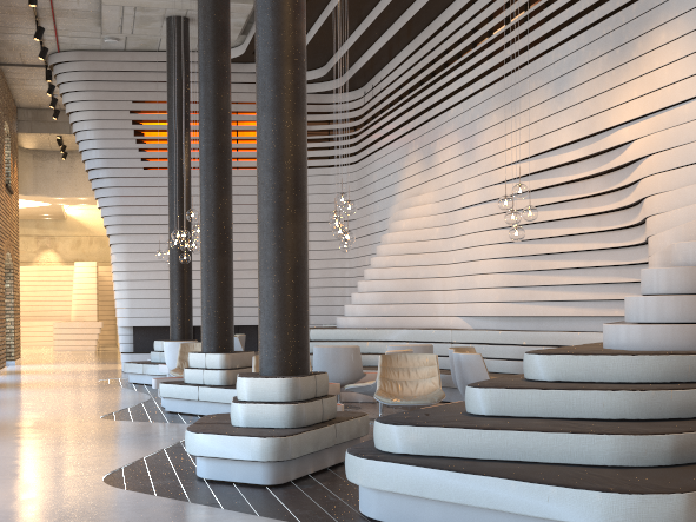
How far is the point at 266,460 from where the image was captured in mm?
6841

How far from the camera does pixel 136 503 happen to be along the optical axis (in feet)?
20.9

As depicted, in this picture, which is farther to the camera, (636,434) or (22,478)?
(22,478)

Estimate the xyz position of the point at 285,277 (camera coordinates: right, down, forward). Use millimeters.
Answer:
(-451, 122, 7537)

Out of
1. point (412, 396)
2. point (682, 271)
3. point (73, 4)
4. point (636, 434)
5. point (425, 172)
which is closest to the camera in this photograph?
point (636, 434)

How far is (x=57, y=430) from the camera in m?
10.4

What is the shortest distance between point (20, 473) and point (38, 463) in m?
0.48

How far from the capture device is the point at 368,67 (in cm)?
1836

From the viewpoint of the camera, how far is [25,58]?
2058cm

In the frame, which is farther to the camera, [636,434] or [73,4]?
[73,4]

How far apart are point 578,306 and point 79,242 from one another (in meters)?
31.2

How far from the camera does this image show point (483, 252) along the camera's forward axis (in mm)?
13130

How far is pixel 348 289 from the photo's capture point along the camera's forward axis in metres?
19.8

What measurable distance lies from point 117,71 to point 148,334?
16.9 ft

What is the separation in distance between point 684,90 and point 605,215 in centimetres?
235

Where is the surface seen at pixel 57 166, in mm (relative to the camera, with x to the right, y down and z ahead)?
(-8906, -2868, 32199)

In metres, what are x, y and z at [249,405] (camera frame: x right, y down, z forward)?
(-0.70, 1.03, 7.33)

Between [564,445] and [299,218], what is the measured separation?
9.96 ft

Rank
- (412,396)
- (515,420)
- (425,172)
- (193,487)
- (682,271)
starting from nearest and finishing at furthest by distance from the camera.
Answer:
(515,420), (682,271), (193,487), (412,396), (425,172)

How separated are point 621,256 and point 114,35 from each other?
1151 cm

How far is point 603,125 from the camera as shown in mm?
9989

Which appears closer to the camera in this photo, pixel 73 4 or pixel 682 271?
pixel 682 271

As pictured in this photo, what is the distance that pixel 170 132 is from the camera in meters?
17.2
